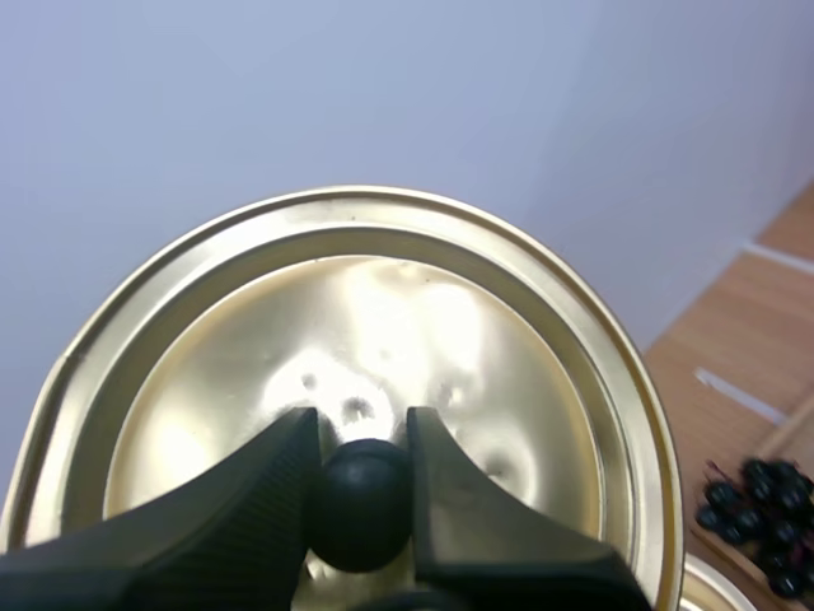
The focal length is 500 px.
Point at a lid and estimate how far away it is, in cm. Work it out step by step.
Position in the image: (383, 293)
Edges: (64, 355), (661, 411)
Apparent size = sqrt((661 - 64)^2 + (411 - 355)^2) = 600 px
Actual size: about 16.1 cm
Depth = focal length * actual size / apparent size = 500 * 16.1 / 600 = 13.4 cm
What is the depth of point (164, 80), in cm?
22.3
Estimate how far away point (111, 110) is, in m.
0.217
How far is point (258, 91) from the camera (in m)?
0.244
